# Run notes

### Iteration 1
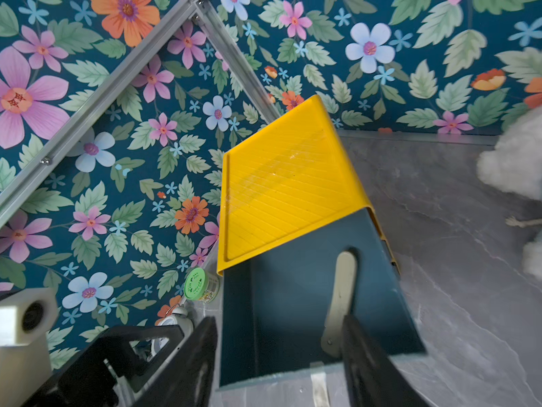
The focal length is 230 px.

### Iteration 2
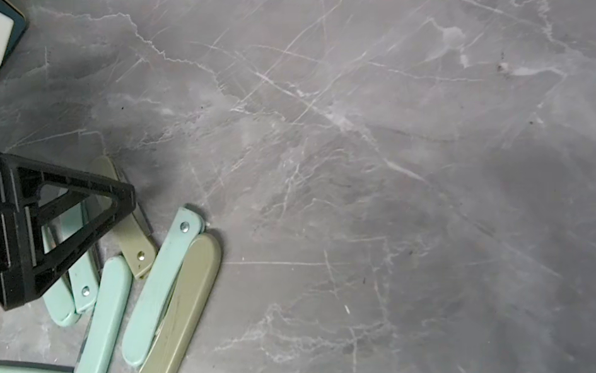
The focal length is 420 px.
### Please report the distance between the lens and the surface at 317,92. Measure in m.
0.276

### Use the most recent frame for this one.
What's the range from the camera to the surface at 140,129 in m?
0.306

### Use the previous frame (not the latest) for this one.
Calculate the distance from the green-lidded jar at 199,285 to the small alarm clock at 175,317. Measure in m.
0.091

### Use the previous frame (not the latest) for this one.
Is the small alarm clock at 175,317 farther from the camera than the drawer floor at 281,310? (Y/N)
Y

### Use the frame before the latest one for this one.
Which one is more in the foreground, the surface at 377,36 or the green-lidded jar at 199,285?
surface at 377,36

